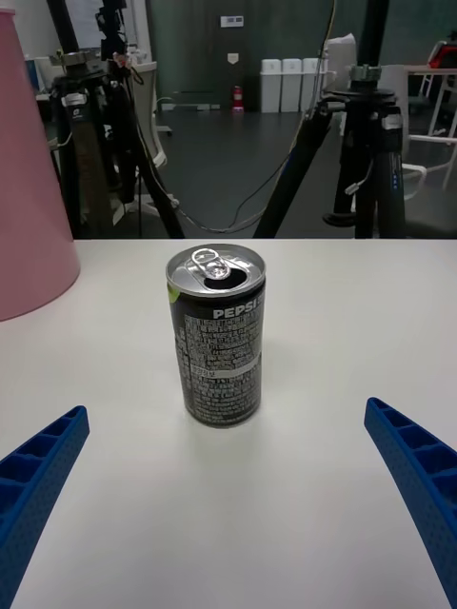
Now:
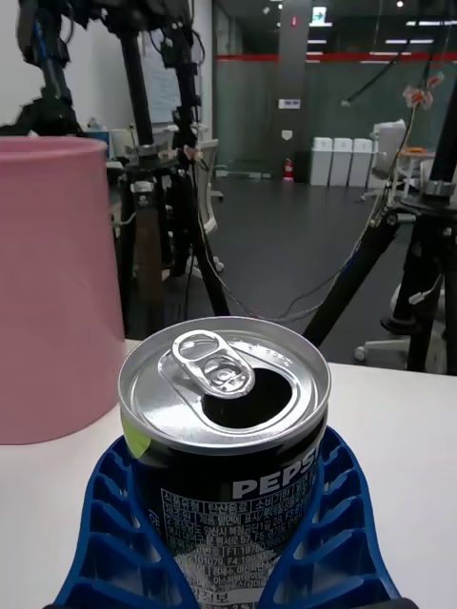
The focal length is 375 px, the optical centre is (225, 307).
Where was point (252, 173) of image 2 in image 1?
[200, 105]
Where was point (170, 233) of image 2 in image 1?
[113, 154]
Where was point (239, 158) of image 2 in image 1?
[184, 88]
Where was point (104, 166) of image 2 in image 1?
[15, 34]
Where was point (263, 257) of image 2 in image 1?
[218, 190]
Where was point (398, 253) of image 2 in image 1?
hidden
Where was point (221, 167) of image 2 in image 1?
[166, 100]
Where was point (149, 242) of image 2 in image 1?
[90, 160]
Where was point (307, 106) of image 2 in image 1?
[252, 22]
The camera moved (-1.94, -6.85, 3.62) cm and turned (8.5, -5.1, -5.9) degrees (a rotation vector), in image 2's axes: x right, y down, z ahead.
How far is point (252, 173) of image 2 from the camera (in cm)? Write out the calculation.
In image 1: (200, 105)
Lens distortion: small
Without the rotation = (200, 105) rotated by (-8.5, 5.1, 5.9) degrees = (251, 172)
Parallax in x = 251 - 252 = -1 px, too small to triangulate
Depth ~ 665.1 cm
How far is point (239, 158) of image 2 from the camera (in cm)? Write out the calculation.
In image 1: (184, 88)
Lens distortion: small
Without the rotation = (184, 88) rotated by (-8.5, 5.1, 5.9) degrees = (238, 156)
Parallax in y = 156 - 158 = -2 px, too small to triangulate
Depth ~ 661.4 cm
